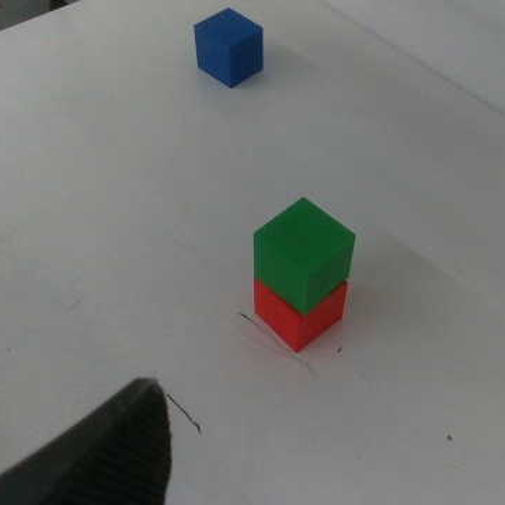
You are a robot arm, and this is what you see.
In terms of distance to the camera, which is greater: the green cube at (305, 243) or the blue cube at (226, 32)?
[A] the green cube [B] the blue cube
[B]
If you stretched a string from the green cube at (305, 243) straight to the blue cube at (226, 32), how long would it be?
[A] 8.0 centimeters [B] 4.0 centimeters [C] 32.6 centimeters [D] 16.2 centimeters
[C]
Tell me the width of the green cube at (305, 243) in the real world.
[A] 6.6 centimeters [B] 13.4 centimeters
[A]
